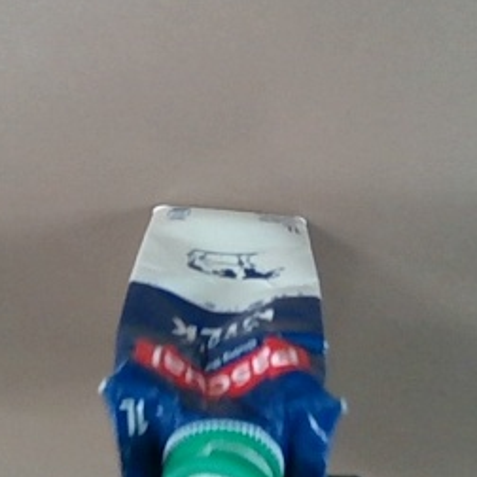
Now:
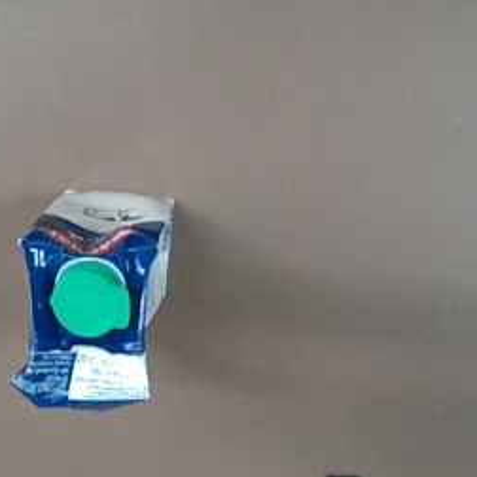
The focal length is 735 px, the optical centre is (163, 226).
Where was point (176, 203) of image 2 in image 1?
[310, 226]
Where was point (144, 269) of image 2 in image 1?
[324, 440]
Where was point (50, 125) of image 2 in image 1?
[135, 116]
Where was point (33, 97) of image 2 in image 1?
[112, 76]
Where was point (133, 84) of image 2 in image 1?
[254, 57]
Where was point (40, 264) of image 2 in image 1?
[138, 428]
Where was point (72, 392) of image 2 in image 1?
out of view
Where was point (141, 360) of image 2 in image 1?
out of view
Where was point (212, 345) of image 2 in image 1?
[355, 415]
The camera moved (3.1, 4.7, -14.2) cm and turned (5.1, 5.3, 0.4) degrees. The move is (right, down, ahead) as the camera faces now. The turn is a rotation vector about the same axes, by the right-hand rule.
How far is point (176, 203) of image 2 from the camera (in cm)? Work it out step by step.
In image 1: (310, 226)
Lens distortion: small
Without the rotation = (310, 226) rotated by (-5.1, -5.3, -0.4) degrees = (241, 290)
Disparity in y = 290 − 203 = 87 px
Pixels from centre = 290 − 226 = 64 px
Depth = (focal length × move down − pixels from centre × move ahead) ÷ disparity = (735 × 4.7 − 64 × (-14.2)) ÷ 87 = (3454.5 − (-908.8)) ÷ 87 = 4363.3 ÷ 87 = 50.2 cm
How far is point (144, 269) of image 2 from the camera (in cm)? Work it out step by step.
In image 1: (324, 440)
Lens distortion: small
Without the rotation = (324, 440) rotated by (-5.1, -5.3, -0.4) degrees = (259, 508)
Disparity in y = 508 − 269 = 239 px
Pixels from centre = 508 − 226 = 282 px
Depth = (focal length × move down − pixels from centre × move ahead) ÷ disparity = (735 × 4.7 − 282 × (-14.2)) ÷ 239 = (3454.5 − (-4004.4)) ÷ 239 = 7458.9 ÷ 239 = 31.2 cm
